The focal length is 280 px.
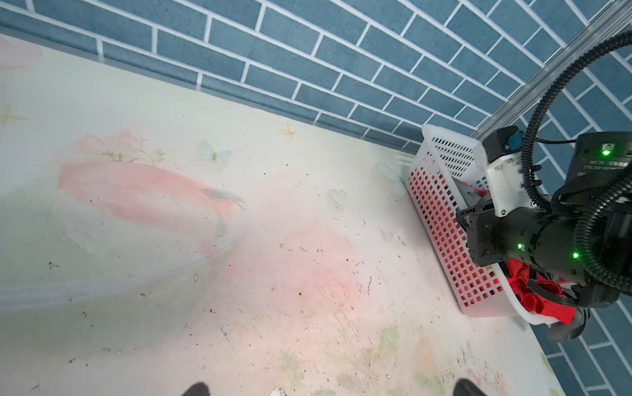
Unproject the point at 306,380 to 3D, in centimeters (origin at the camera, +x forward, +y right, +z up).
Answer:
(28.0, -1.0, -18.2)

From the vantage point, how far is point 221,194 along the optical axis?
364 millimetres

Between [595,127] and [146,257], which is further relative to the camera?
[595,127]

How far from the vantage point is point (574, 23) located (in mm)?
540

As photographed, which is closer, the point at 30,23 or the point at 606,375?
the point at 30,23

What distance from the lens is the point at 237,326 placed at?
0.923 feet

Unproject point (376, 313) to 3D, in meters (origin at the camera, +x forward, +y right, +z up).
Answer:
(0.369, 0.084, -0.151)

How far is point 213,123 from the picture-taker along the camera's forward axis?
1.402 feet

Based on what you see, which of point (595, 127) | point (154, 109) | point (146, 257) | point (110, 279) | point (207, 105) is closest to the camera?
point (110, 279)

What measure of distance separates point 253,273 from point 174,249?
85mm

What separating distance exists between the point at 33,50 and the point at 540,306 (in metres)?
0.691

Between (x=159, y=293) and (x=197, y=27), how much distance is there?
0.339 meters

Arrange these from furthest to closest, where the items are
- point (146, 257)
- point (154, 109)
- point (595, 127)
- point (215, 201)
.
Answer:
point (595, 127)
point (154, 109)
point (215, 201)
point (146, 257)

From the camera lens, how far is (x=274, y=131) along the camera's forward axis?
0.482 meters

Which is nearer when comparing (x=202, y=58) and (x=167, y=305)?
(x=167, y=305)

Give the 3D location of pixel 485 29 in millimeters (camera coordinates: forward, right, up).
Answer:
(510, 299, 270)

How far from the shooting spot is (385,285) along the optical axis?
0.406 meters

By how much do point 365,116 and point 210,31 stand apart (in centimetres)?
31.6

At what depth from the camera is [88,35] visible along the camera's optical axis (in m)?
0.408

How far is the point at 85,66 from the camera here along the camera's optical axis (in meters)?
0.381

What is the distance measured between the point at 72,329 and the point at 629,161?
0.454 m

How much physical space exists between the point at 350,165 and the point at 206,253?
0.308 m

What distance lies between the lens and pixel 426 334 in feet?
1.278
